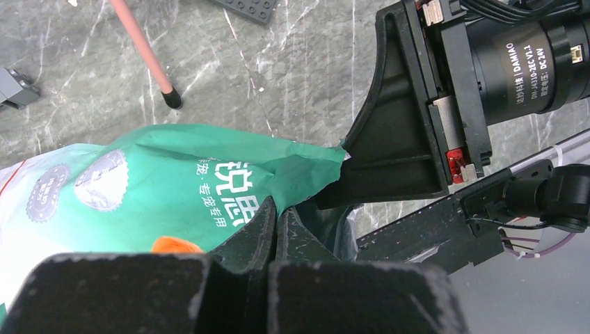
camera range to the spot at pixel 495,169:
51.4 centimeters.
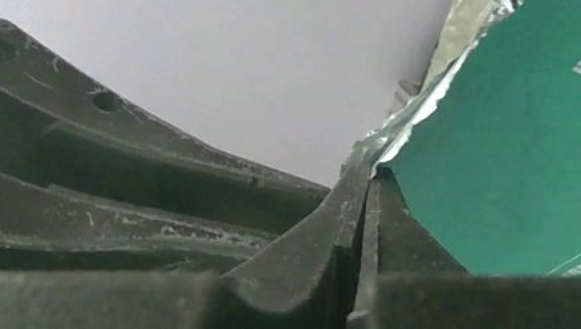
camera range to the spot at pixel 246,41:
70.4 centimeters.
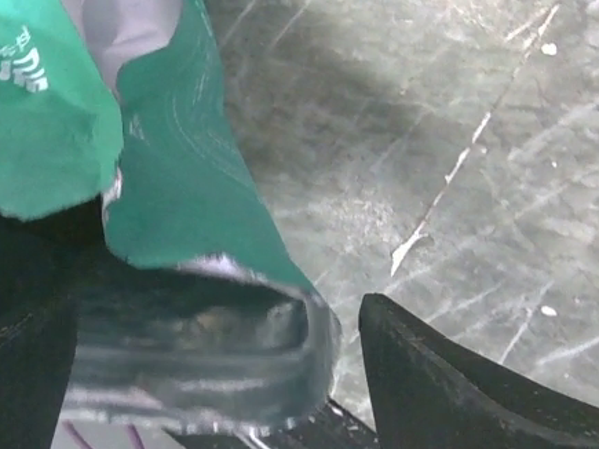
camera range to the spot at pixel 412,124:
36.4 centimeters.
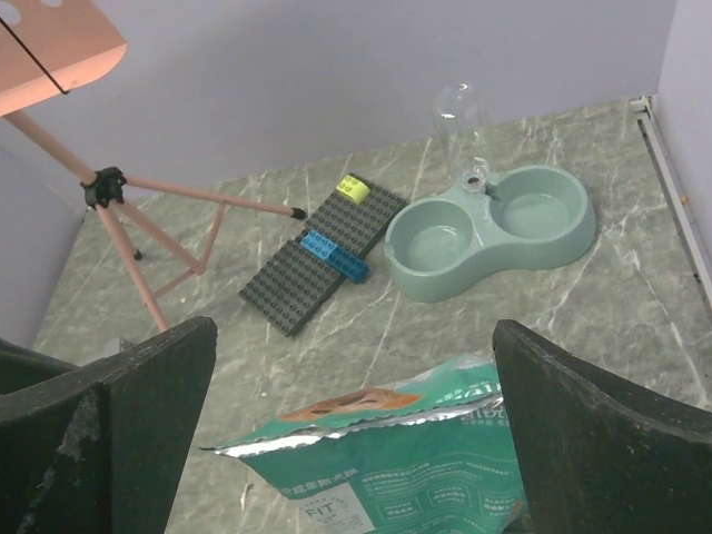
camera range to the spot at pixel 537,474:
10.8 centimeters.
